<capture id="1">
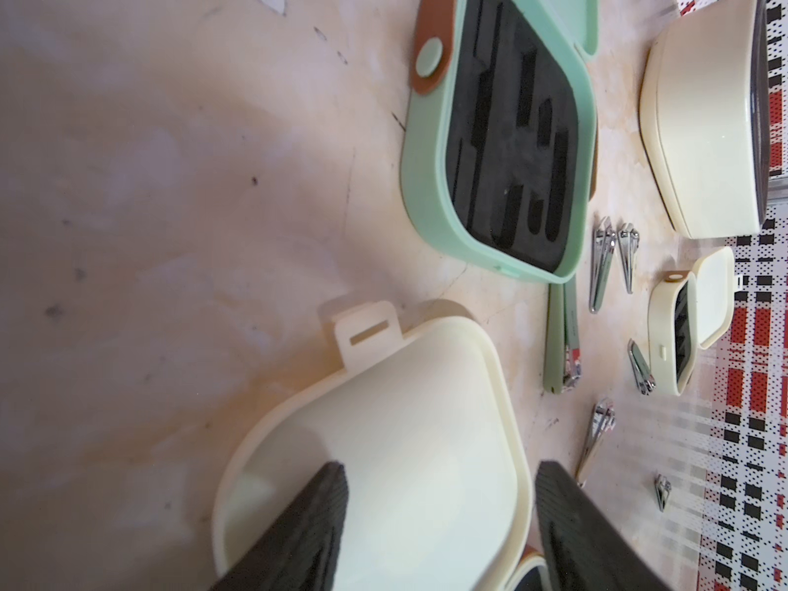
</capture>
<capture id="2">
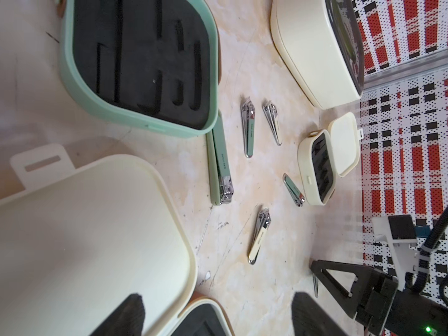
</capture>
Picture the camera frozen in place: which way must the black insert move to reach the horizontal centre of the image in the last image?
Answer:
Right.
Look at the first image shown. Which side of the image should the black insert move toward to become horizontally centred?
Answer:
Left.
